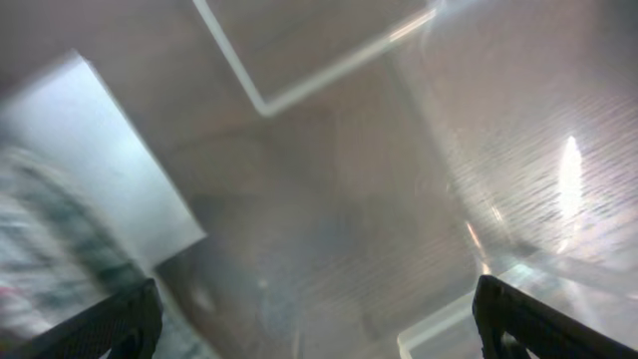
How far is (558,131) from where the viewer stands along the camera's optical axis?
0.131 meters

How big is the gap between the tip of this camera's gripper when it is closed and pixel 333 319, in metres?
0.043

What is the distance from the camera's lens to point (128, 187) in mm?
114

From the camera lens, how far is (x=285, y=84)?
0.388 ft

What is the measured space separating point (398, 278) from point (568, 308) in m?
0.079

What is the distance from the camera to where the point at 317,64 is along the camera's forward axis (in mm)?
119

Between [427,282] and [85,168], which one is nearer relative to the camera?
[85,168]

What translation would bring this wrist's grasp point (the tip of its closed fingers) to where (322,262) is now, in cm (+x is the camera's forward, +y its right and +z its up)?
(3.3, 0.2, 0.1)

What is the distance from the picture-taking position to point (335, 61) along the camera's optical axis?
4.71 inches

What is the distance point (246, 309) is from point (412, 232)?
0.073 metres

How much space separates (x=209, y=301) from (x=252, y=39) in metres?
0.100

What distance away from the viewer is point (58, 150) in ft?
0.364

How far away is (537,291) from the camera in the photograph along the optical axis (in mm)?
138

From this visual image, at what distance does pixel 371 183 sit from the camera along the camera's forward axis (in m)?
0.127

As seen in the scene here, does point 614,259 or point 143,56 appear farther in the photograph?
point 614,259

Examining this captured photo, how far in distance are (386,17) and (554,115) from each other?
0.079 metres

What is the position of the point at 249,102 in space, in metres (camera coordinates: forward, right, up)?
(0.117, -0.025, 0.028)

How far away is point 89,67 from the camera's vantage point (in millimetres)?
109

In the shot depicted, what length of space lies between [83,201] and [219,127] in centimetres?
5.5

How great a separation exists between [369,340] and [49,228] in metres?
0.129

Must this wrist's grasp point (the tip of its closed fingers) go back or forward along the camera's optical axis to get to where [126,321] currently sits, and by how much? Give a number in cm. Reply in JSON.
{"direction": "back", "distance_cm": 1.7}

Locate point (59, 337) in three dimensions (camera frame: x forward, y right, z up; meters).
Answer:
(0.062, -0.050, -0.030)

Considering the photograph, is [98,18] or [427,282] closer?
[98,18]

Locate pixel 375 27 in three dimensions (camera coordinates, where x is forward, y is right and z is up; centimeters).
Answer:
(12.1, 2.1, 5.7)

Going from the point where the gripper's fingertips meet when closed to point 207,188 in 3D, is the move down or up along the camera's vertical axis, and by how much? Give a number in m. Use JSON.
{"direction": "up", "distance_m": 0.031}
